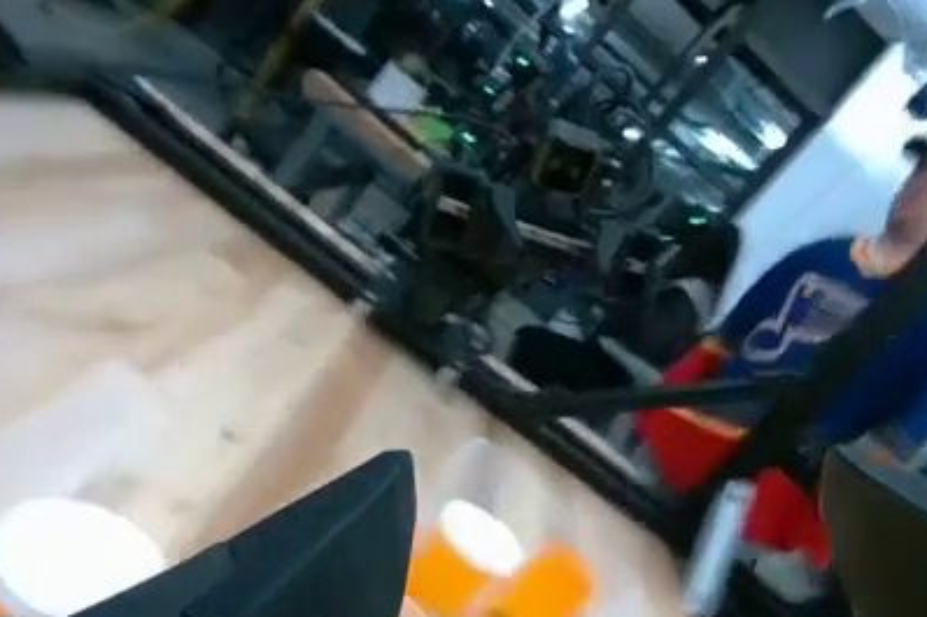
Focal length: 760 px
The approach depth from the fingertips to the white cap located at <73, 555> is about 4 in.
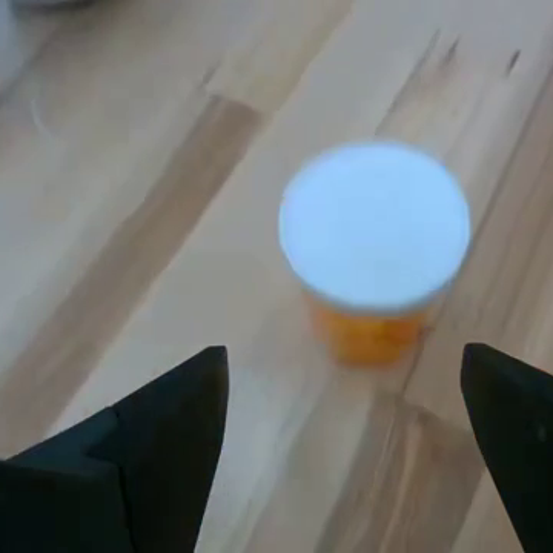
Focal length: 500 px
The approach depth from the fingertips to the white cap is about 1 in.
